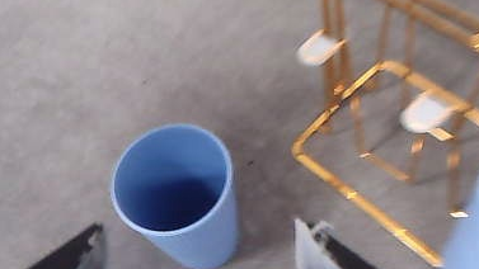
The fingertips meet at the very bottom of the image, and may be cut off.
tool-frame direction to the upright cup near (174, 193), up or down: down
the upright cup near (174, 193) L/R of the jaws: left
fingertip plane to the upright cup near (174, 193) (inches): 11.8
